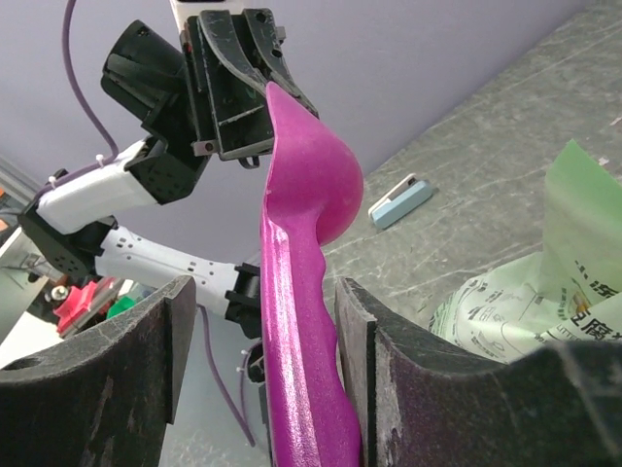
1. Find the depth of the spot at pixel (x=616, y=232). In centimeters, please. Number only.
27.2
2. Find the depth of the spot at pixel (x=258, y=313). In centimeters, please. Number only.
58.6
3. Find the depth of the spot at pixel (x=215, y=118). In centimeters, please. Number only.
28.6
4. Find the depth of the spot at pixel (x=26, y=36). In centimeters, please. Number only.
63.2
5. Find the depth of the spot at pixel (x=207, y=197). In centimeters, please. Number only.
84.6
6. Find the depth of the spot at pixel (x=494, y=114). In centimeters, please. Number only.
73.2
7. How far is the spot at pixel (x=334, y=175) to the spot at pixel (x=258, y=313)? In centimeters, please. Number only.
43.6
